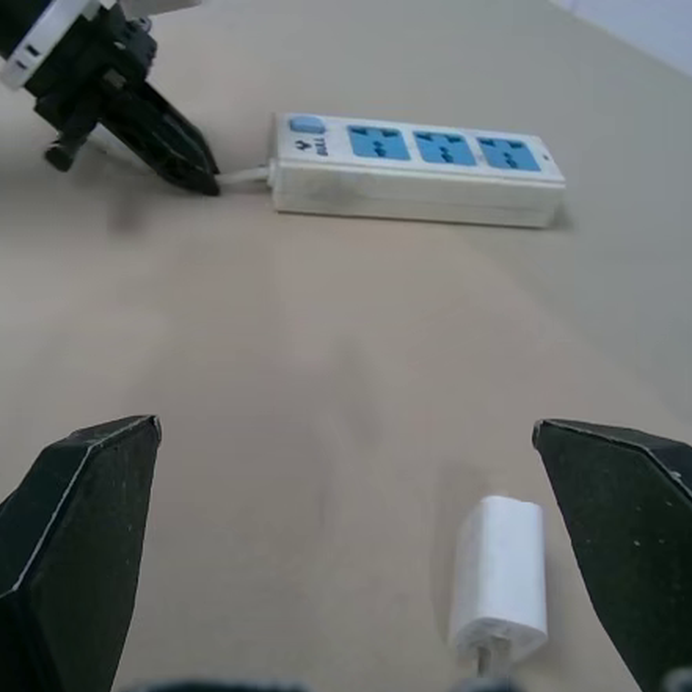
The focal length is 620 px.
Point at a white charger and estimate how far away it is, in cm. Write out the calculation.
Pixel: (499, 593)
Opposite edges: (497, 496), (497, 675)
Apparent span = 675 − 496 = 179 px
True span ≈ 5.8 cm
Depth = focal length × true span / apparent span = 620 × 5.8 / 179 = 20.1 cm
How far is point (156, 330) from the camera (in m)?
0.278
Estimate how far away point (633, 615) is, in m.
0.076
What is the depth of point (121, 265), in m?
0.300
